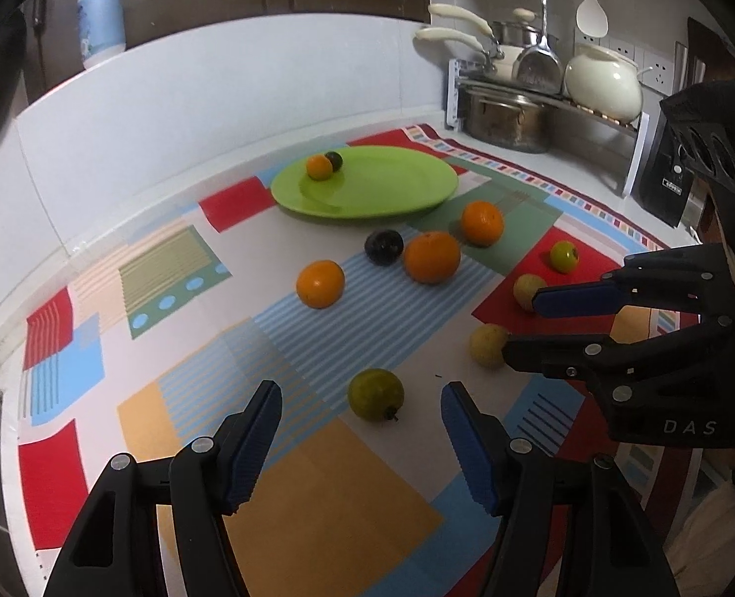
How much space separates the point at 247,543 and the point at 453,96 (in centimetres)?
71.4

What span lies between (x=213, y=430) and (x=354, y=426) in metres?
0.082

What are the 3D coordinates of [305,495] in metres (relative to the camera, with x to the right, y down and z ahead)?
(-0.030, 0.096, 0.124)

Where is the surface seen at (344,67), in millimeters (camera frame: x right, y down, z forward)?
(-33, -362, 375)

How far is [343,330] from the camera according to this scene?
0.651 ft

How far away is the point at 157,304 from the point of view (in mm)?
225

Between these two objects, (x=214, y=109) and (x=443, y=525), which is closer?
(x=443, y=525)

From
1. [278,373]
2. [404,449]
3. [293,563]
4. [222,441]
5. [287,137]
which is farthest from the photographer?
[287,137]

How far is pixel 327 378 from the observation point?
0.173 meters

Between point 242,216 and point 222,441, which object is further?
point 242,216

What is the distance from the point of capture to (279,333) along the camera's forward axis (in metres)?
0.198

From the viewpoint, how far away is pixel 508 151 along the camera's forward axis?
48.8 centimetres

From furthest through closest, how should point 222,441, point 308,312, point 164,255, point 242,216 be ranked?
point 242,216 → point 164,255 → point 308,312 → point 222,441

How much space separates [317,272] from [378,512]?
0.150 metres

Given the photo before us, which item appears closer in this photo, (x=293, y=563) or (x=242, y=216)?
(x=293, y=563)

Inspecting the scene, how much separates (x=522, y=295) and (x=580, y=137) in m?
0.632

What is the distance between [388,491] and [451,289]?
14.8 centimetres

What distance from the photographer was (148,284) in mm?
247

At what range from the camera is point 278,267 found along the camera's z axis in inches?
9.85

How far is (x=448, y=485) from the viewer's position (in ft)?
0.409

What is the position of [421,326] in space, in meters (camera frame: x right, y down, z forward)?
(0.036, 0.019, 0.198)

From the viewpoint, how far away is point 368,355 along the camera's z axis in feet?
0.602

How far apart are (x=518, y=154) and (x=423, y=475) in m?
0.560
